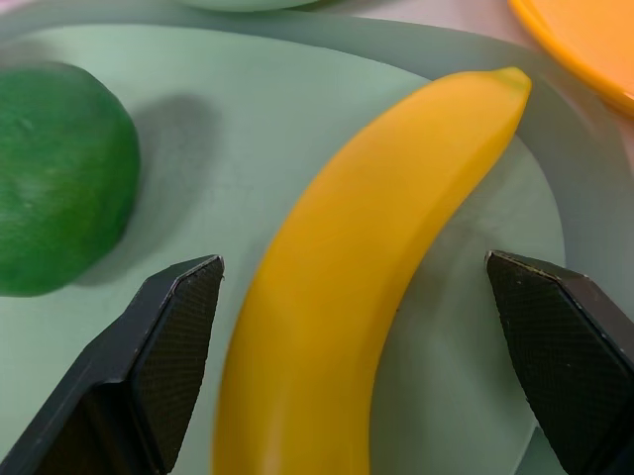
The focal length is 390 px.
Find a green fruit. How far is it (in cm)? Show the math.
Position in the image: (69, 142)
Edge pixels: (69, 65), (69, 281)
Apparent span = 281 - 65 = 216 px
Real span ≈ 6.1 cm
Depth = focal length * real span / apparent span = 390 * 6.1 / 216 = 11.0 cm
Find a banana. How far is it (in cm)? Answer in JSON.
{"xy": [342, 259], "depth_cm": 8.8}
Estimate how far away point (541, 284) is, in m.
0.077
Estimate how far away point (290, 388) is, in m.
0.081
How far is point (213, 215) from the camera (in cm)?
12.6
